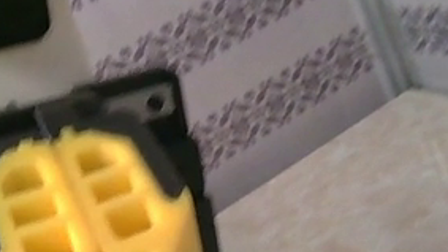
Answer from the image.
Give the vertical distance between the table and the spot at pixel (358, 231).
About 0.0 centimeters
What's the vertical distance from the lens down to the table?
About 35.8 centimeters
